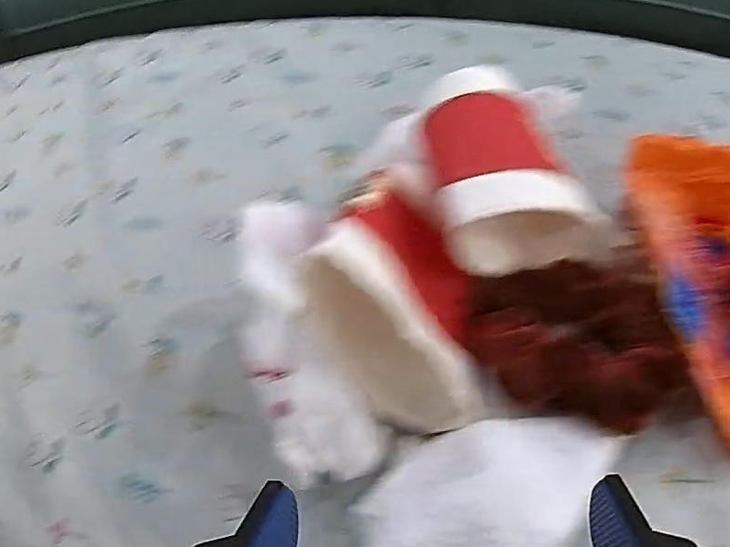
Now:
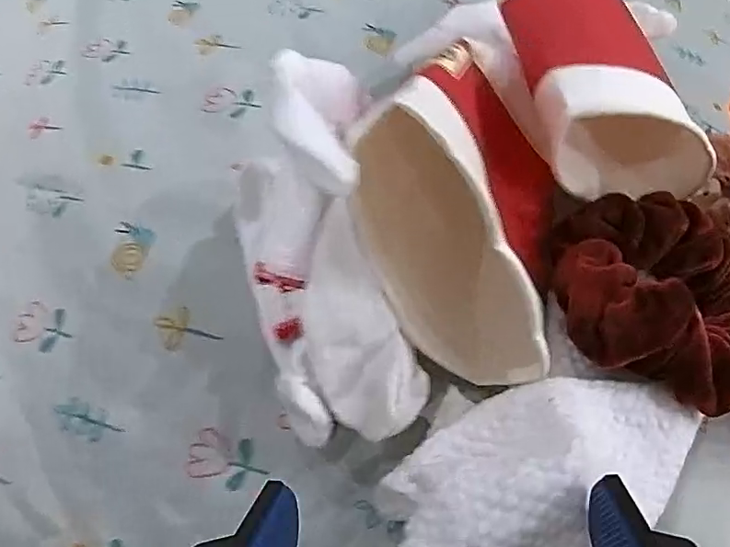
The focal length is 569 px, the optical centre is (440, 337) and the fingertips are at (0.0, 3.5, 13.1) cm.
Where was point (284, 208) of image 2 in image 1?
[269, 318]
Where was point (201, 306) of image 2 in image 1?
[220, 395]
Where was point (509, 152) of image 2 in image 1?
[433, 252]
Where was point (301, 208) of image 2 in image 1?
[277, 320]
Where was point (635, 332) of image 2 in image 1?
[544, 379]
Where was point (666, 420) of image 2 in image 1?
[584, 443]
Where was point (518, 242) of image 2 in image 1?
[449, 320]
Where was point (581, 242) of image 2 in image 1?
[498, 312]
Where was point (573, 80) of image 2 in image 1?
[467, 191]
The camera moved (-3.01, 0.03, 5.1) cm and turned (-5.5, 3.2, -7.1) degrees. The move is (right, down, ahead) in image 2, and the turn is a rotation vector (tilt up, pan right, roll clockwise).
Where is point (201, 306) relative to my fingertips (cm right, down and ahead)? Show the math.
Same point in image 1: (220, 395)
Lens distortion: too large to triangulate
Depth ≈ 16.5 cm
Right of the camera ≈ -7.4 cm
Down from the camera ≈ -1.0 cm
From the fingertips = (right, down, depth) - fingertips = (-7.4, -1.0, 16.5) - (0.0, 3.5, 13.1) = (-7.4, -4.5, 3.4) cm
Between the fingers? no
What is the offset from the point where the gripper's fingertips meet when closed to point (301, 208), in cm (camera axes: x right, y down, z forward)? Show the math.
Same point in image 1: (277, 320)
Lens distortion: small
Without the rotation = (277, 320) rotated by (5.5, -3.2, 7.1) degrees = (247, 242)
Parallax in x = 247 - 301 = -54 px
Pixels from centre = 247 - 440 = -193 px
Depth = (focal length · move right - pixels from centre · move ahead) / parallax = (569 · (-3.01) - (-193) · 5.1) / (-54) = (-1712.69 - (-984.3)) / (-54) = -728.39 / (-54) = 13.5 cm
Right of the camera ≈ -3.4 cm
Down from the camera ≈ -3.2 cm
From the fingertips = (right, down, depth) - fingertips = (-3.4, -3.2, 13.5) - (0.0, 3.5, 13.1) = (-3.4, -6.7, 0.4) cm
Between the fingers? no
